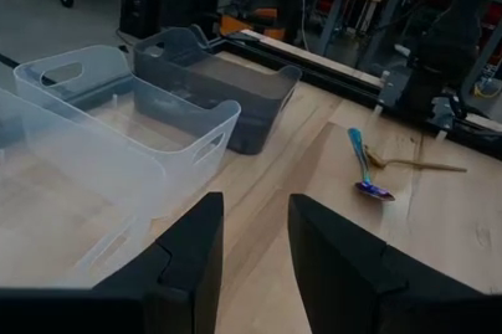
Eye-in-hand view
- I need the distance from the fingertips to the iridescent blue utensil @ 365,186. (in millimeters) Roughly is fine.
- 387 mm
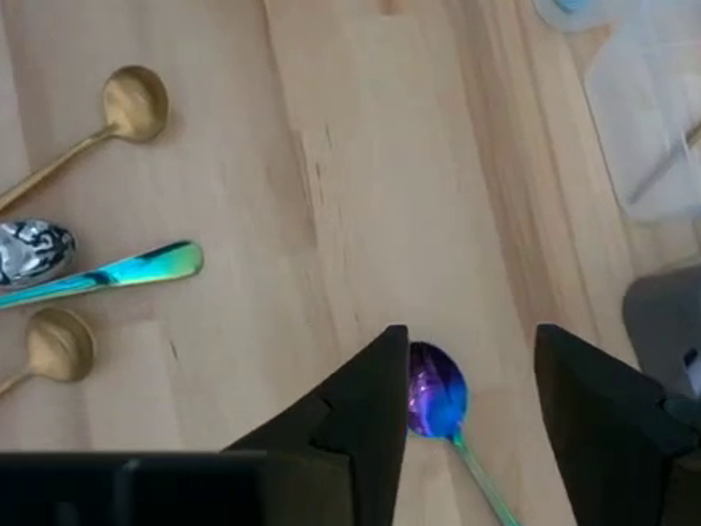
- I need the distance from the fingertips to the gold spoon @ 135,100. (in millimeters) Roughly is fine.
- 258 mm
